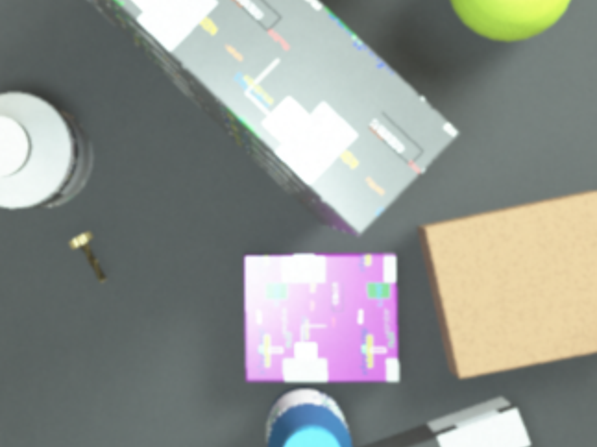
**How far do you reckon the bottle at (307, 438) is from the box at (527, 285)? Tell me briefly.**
16.0 centimetres or so.

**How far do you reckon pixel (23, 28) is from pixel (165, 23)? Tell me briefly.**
30.4 centimetres or so.

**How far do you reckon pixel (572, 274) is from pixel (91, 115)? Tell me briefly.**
28.9 centimetres or so.

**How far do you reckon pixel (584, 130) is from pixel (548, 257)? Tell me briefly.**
8.7 centimetres or so.

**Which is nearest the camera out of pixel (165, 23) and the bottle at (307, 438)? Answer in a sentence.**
Pixel (165, 23) is closest.

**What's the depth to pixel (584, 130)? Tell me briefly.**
77.6 centimetres.

